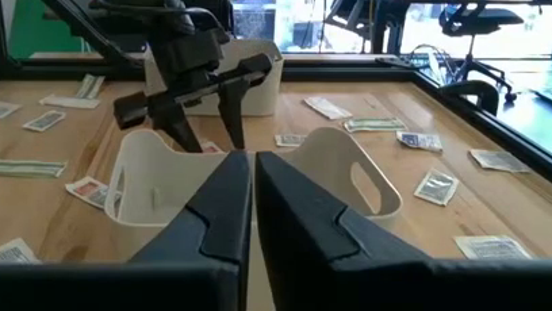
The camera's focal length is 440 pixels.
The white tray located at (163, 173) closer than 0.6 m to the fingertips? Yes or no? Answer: Yes
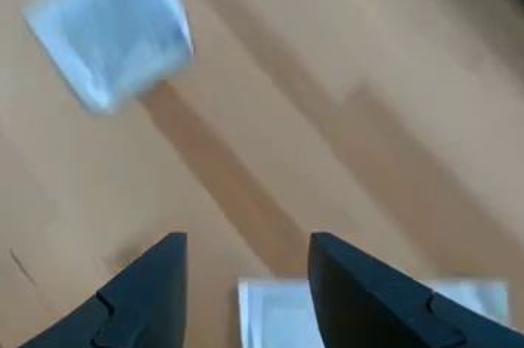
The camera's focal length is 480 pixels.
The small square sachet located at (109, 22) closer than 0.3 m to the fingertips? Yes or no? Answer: Yes
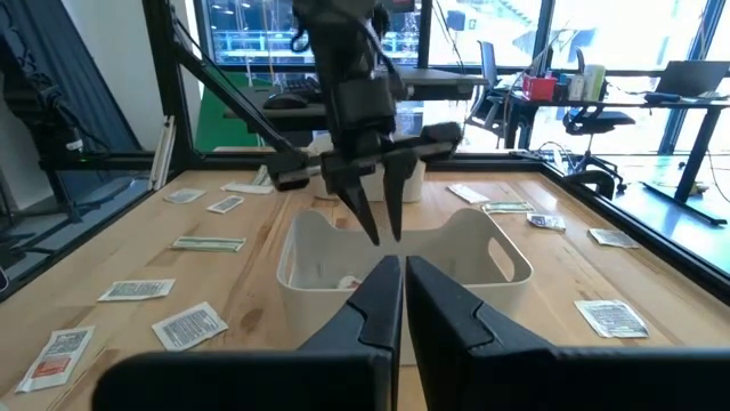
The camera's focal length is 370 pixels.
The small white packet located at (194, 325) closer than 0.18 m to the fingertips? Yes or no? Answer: No
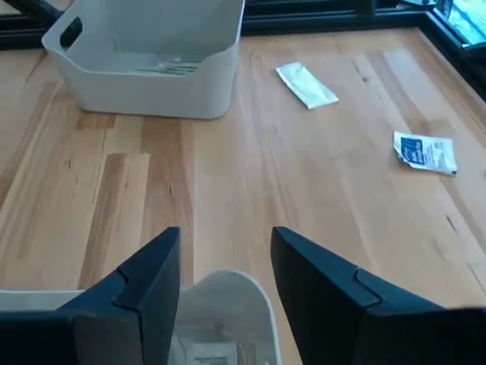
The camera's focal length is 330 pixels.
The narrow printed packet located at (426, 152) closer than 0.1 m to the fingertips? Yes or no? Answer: No
